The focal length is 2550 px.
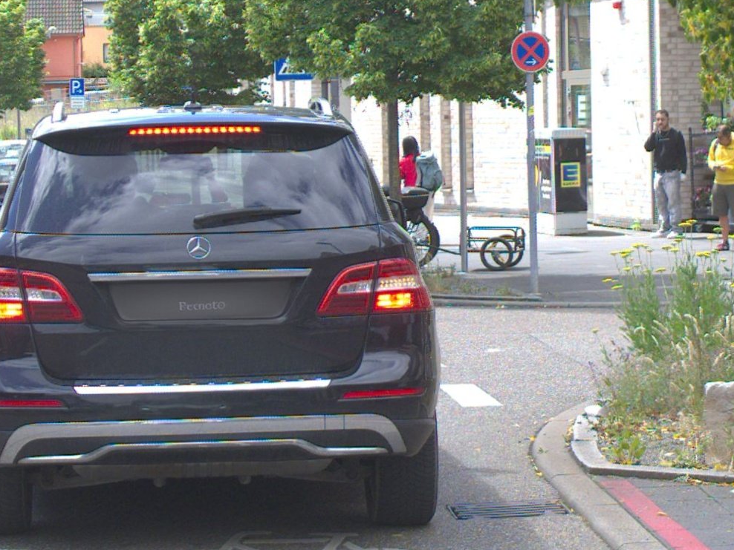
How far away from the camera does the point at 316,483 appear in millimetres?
9620

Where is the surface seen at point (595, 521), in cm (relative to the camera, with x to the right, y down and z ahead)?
(96, 102, 1071)

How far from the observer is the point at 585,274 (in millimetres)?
28849

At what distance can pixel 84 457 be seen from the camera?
9231 millimetres

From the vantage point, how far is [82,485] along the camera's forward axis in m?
10.1

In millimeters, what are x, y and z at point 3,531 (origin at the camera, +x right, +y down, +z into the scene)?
(-1412, 991, 9872)

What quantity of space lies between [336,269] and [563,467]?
3.22 meters

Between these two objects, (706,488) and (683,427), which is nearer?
(706,488)

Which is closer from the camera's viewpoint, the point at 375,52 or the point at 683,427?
the point at 683,427

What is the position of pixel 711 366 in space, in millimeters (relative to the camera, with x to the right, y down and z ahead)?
(1837, 482, 13643)

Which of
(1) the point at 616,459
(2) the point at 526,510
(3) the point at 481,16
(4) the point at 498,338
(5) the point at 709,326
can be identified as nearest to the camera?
(2) the point at 526,510

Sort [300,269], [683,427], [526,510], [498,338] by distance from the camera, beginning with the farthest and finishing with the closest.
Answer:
[498,338] → [683,427] → [526,510] → [300,269]

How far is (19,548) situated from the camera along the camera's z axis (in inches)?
392

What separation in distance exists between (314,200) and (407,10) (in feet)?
58.4

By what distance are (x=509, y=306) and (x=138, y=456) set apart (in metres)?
16.4

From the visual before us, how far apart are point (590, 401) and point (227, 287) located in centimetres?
676

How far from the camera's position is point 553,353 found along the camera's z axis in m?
19.7

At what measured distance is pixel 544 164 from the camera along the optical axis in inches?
1673

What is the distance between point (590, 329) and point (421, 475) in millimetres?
12694

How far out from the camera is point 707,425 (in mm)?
11514

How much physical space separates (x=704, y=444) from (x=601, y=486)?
0.83 metres

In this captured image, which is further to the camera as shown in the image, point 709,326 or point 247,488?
point 709,326

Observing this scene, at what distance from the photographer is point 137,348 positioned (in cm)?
931
